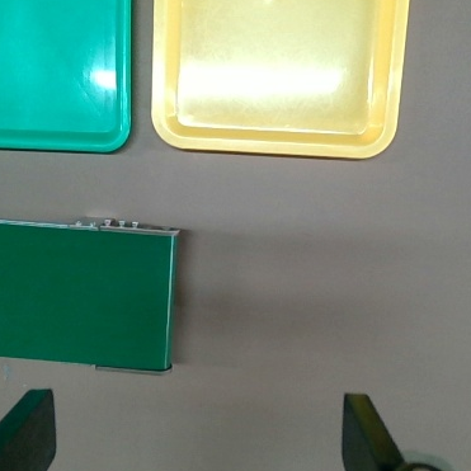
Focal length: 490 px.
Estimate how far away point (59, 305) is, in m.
0.524
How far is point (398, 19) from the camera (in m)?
0.508
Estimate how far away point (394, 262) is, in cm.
57.1
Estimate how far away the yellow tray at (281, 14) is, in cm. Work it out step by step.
True span: about 26.4 cm
Edge pixels: (154, 33), (404, 39)
Apparent span = sqrt((404 - 154)^2 + (39 - 33)^2) = 250 px
Depth = focal length * true span / apparent span = 490 * 26.4 / 250 = 51.7 cm
